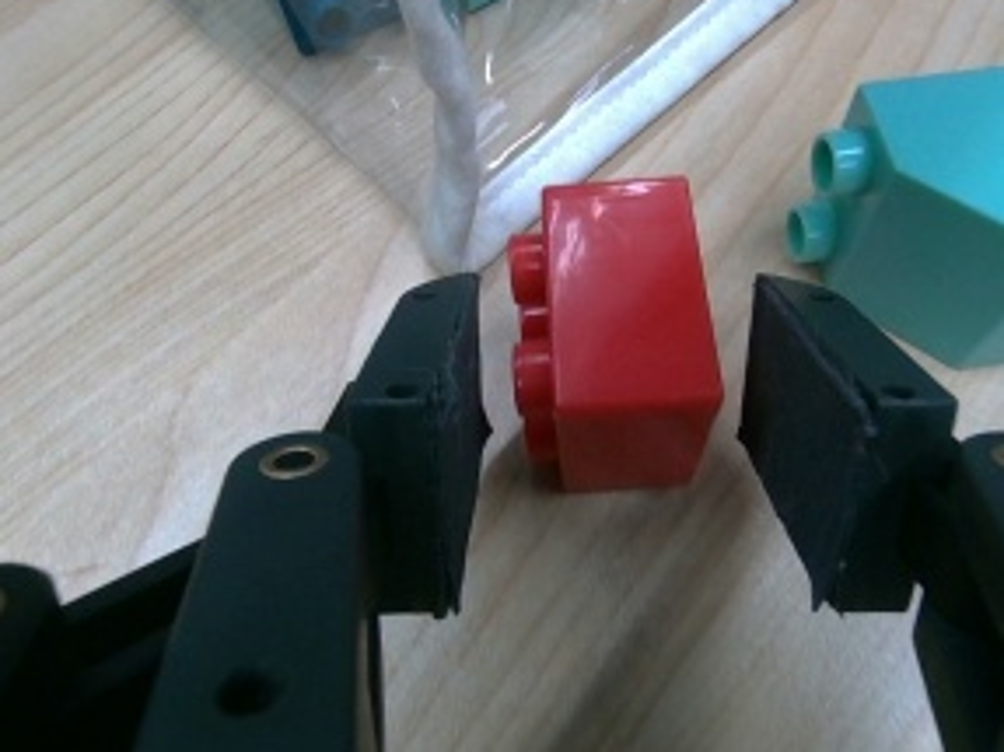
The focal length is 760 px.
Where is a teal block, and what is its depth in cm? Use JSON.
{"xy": [974, 229], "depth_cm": 9.6}
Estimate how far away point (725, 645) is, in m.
0.102
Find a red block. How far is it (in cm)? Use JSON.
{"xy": [617, 389], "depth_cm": 8.4}
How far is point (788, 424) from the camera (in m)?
0.088
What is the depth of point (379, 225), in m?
0.134
